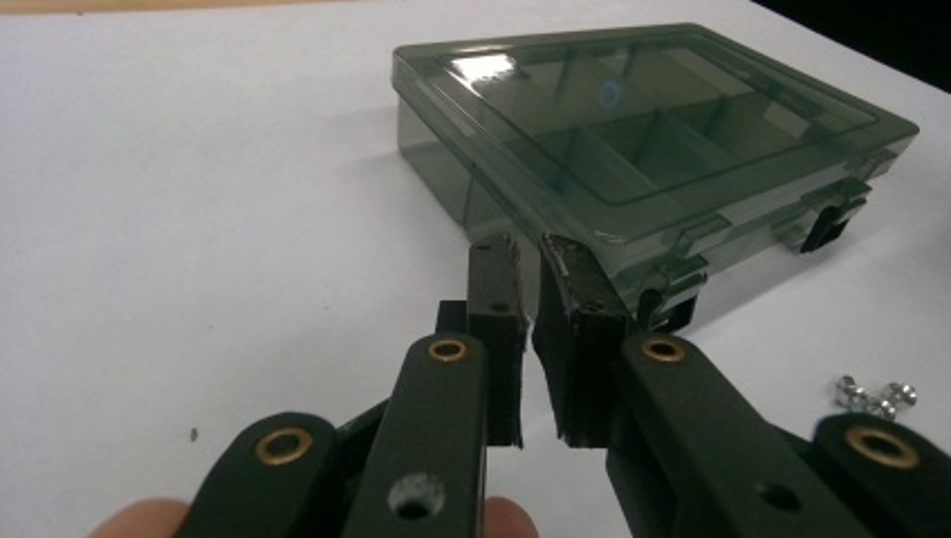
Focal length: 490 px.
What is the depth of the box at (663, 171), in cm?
21.8
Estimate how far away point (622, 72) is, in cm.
25.9
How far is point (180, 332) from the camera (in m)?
0.15
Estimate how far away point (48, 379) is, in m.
0.13
